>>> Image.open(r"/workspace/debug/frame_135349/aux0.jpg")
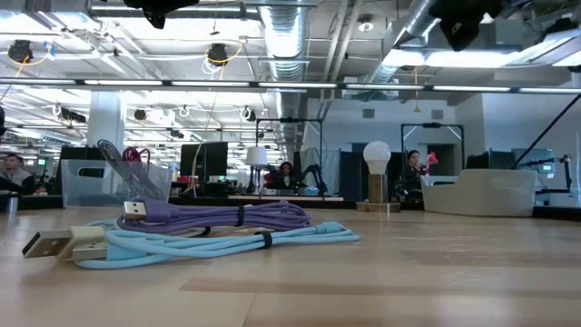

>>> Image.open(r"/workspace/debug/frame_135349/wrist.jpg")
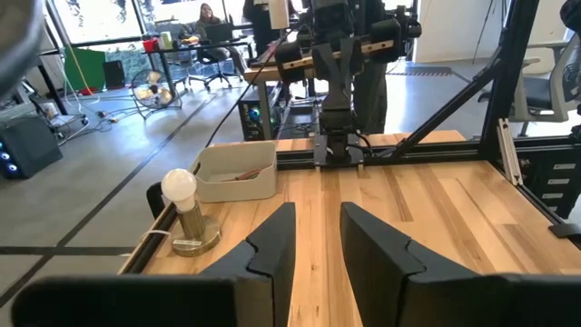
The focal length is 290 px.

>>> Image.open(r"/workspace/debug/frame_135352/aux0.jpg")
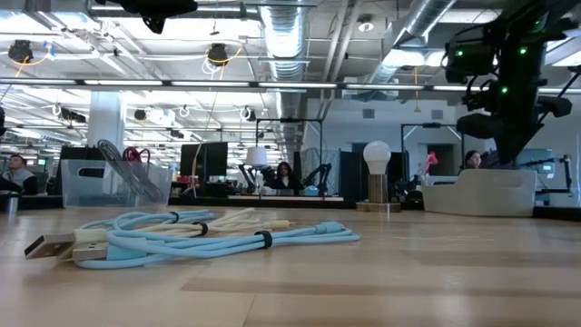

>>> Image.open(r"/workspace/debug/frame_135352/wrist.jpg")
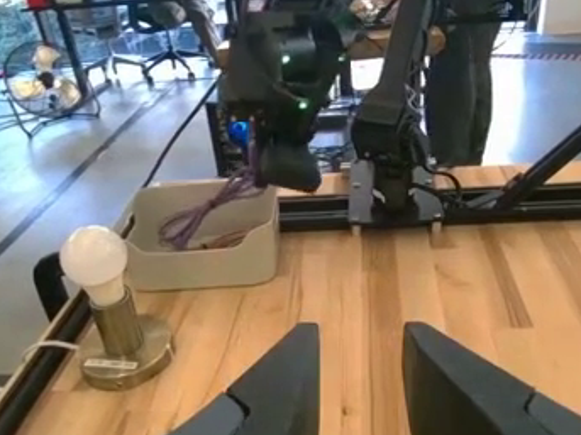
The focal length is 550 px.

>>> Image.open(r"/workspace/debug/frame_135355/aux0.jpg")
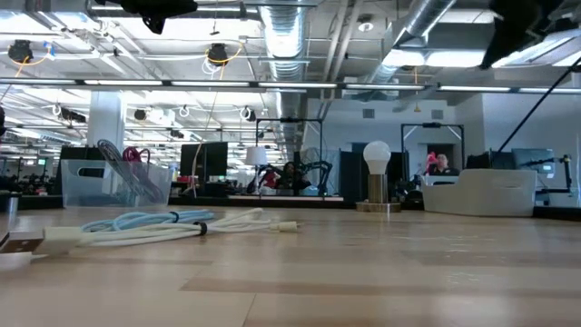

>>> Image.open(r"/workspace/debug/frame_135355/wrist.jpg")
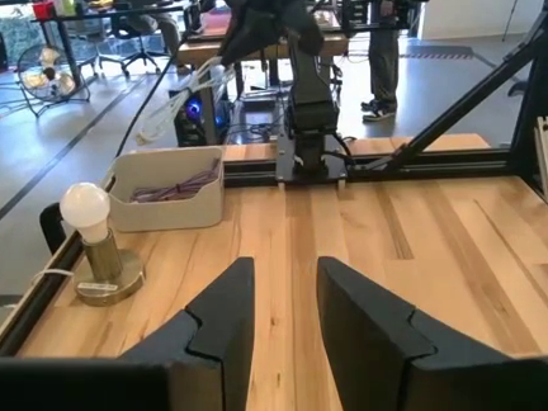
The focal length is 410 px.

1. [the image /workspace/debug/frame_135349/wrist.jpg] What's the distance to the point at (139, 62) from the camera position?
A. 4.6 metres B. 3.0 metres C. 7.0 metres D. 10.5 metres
A.
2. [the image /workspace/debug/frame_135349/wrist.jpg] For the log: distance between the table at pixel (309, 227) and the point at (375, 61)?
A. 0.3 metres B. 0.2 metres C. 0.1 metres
A.
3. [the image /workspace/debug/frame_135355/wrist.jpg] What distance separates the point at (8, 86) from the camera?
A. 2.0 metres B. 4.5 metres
B.
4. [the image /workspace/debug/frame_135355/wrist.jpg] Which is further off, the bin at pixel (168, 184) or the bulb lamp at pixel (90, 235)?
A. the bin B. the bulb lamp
A.
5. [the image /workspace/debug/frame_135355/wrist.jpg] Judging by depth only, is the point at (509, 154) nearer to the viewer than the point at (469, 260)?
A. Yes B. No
B.
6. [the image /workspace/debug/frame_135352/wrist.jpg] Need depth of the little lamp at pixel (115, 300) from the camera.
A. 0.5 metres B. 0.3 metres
A.
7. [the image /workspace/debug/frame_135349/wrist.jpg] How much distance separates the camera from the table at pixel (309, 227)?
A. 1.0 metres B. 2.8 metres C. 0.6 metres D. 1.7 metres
C.
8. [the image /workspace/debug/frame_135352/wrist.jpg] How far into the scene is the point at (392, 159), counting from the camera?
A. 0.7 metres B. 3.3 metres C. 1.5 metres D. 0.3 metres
A.
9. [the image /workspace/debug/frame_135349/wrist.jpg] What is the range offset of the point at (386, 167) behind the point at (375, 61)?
0.3 metres.
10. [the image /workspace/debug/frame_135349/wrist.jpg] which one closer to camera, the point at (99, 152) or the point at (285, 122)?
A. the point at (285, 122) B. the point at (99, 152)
A.
